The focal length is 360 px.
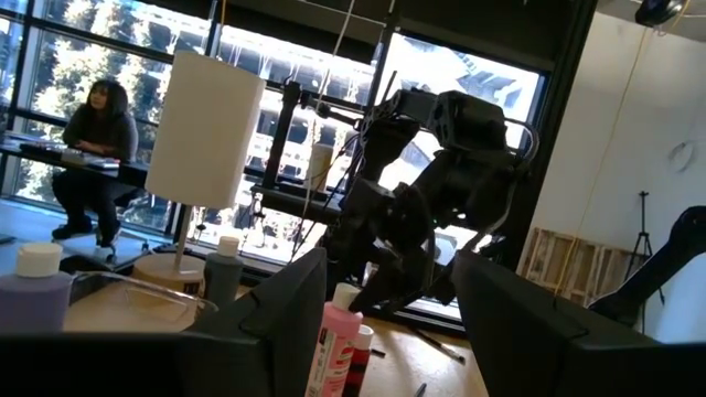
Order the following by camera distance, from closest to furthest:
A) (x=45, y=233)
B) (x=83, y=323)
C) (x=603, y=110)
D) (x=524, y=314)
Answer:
(x=524, y=314), (x=83, y=323), (x=45, y=233), (x=603, y=110)

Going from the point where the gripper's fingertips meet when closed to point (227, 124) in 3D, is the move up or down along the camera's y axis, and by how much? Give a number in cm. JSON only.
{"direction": "up", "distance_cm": 15.2}

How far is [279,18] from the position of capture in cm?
324.7

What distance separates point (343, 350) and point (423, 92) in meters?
0.35

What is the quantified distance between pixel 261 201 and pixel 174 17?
2947mm

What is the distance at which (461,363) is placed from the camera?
0.66m

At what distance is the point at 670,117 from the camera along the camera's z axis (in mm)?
3049

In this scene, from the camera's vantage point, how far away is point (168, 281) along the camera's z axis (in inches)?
24.12

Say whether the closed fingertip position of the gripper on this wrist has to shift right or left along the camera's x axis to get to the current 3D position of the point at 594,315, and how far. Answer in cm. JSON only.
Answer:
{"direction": "right", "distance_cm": 3.4}

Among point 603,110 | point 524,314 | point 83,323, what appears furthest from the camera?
point 603,110

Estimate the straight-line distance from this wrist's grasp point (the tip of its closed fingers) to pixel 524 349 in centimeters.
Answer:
4.8

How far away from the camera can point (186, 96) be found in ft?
1.91

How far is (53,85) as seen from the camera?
330.2cm

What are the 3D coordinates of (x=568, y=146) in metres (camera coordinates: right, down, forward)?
(1.904, -0.502, 3.179)

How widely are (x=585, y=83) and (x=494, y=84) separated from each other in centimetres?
75.3

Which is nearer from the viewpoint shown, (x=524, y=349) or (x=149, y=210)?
(x=524, y=349)

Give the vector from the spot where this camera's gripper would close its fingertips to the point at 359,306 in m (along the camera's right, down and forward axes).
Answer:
(-0.007, 0.096, 0.286)

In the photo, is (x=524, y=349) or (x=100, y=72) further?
(x=100, y=72)

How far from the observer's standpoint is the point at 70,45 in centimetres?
327.8

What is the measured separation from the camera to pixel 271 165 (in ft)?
4.25

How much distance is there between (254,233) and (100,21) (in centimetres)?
246.2

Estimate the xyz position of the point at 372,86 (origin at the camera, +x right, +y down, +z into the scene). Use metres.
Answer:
(0.150, -1.089, 3.363)

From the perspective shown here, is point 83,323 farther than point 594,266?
No

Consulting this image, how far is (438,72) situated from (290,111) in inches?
99.60

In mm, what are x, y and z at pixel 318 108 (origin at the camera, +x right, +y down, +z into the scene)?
(-147, -360, 1376)

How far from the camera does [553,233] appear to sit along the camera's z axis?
3.29 m

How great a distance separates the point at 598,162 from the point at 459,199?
3.48m
